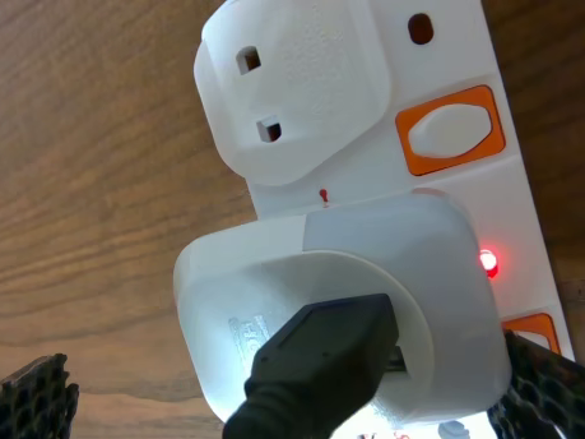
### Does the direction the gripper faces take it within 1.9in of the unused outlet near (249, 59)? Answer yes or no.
No

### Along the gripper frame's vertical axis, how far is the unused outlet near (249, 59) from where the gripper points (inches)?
2.6in up

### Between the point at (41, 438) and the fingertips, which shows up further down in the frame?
The point at (41, 438)

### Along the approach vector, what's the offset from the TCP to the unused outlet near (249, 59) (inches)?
Around 1.7in

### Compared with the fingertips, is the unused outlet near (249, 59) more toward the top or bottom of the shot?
Top

